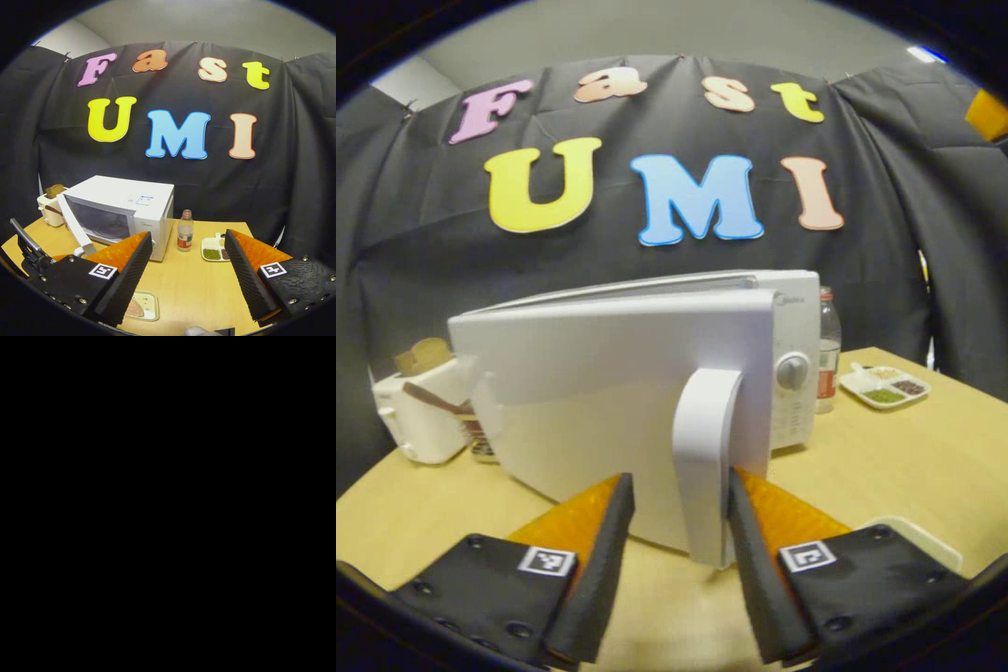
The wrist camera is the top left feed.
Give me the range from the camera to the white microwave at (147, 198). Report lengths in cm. 50.1 cm
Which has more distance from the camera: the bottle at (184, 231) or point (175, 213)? point (175, 213)
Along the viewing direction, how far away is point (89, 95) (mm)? 785 mm
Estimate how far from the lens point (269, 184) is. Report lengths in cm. 73.4 cm
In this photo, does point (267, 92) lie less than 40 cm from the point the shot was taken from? nope
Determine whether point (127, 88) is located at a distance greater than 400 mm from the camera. yep
